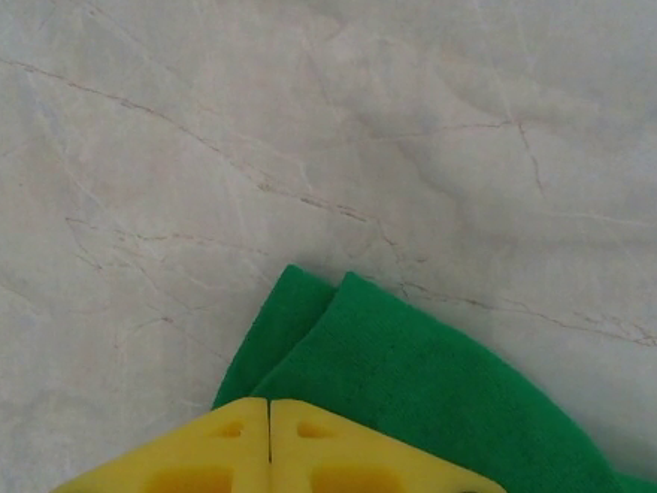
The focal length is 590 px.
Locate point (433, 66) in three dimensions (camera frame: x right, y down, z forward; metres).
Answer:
(0.021, -0.037, 0.121)

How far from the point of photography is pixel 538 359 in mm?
128

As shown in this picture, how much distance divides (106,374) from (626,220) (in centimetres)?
11.7

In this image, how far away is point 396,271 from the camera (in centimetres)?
12.7

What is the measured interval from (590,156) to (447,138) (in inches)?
1.11

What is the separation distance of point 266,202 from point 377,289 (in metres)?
0.030

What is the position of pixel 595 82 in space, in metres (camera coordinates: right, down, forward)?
(0.052, -0.033, 0.120)

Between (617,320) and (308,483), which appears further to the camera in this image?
(617,320)

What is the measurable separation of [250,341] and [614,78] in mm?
91

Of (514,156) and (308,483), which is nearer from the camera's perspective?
(308,483)

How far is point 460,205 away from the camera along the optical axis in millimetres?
125

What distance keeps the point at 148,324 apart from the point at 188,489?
0.219 feet

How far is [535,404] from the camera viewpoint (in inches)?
4.86

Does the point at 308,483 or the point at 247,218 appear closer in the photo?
the point at 308,483

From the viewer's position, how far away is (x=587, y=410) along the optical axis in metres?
0.129

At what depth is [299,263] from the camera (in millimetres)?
128

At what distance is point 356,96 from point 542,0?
41 mm

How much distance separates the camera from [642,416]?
0.420 ft

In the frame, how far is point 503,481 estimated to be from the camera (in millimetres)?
125

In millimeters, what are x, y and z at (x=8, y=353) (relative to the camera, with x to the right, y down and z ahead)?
(-77, 26, 136)

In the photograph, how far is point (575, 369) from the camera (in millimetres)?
128
